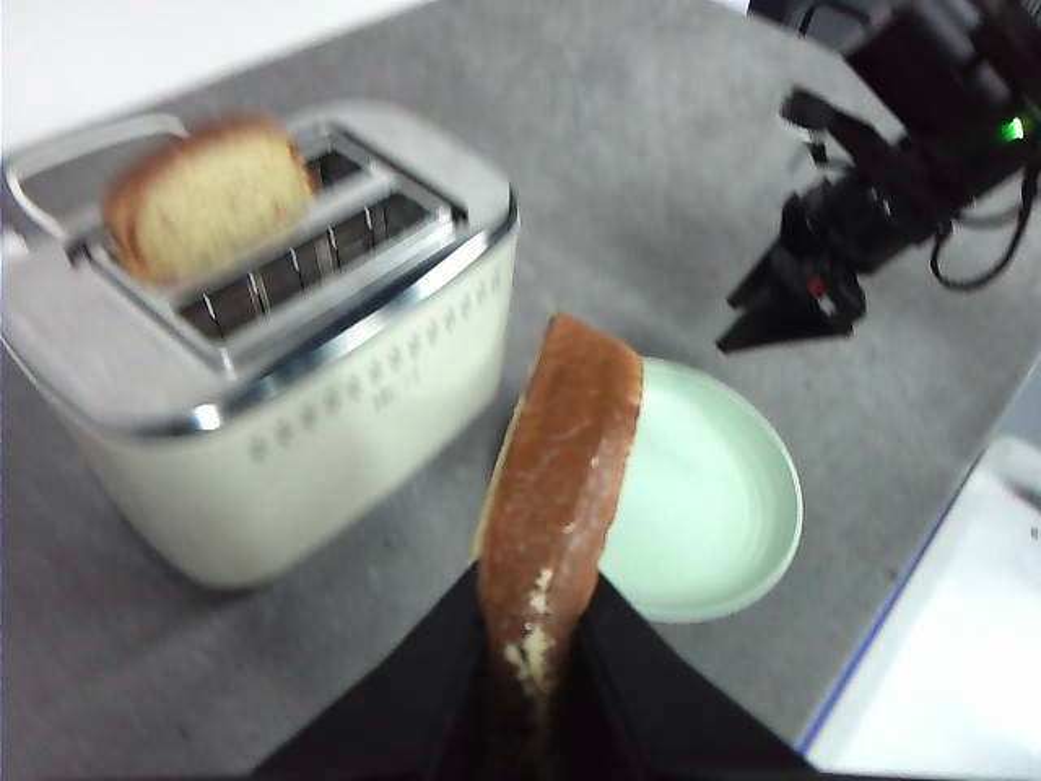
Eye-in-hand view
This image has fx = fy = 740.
The width of the bread is 0.6 inches.
The real-world length of the bread comes to approximately 2.0 inches.
